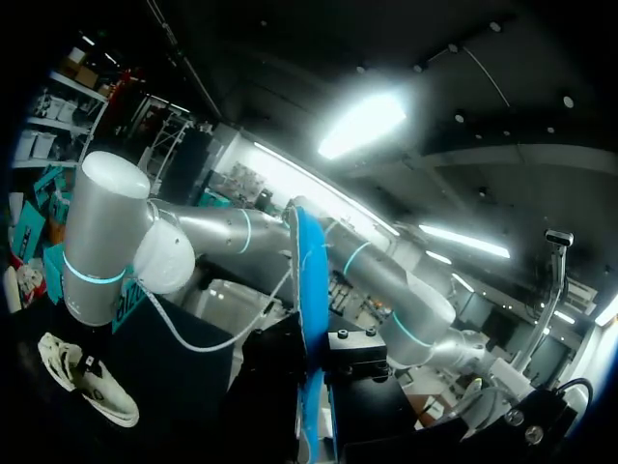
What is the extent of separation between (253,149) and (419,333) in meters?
6.41

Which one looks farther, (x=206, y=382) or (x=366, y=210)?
(x=366, y=210)

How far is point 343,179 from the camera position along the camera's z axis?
5.70 meters

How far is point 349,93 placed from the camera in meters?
2.28

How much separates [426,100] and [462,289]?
18.606 ft

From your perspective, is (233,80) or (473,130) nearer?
(473,130)

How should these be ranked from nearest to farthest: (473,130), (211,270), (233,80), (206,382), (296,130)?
(206,382) < (211,270) < (473,130) < (233,80) < (296,130)

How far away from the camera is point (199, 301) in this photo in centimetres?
125.1

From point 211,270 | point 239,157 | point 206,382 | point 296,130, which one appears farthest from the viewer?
point 239,157

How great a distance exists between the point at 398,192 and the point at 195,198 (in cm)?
469.8

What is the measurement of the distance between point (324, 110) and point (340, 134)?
830 millimetres

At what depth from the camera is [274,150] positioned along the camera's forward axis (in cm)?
547.3

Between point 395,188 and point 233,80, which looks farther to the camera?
point 395,188

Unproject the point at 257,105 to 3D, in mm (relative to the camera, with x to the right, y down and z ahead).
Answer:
(-1493, -3415, 4293)

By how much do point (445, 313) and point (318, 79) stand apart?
3.06 meters

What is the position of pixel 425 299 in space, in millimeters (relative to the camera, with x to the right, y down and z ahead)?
(220, 121, 354)

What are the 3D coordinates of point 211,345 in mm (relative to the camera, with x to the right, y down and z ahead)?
(-367, 379, 585)

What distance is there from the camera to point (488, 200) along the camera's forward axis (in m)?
2.68

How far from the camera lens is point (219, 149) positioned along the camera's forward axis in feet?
5.21

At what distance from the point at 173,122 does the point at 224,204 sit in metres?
2.85

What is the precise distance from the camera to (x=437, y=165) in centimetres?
242.8

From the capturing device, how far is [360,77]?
1.90 meters

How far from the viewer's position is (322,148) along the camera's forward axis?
3854mm
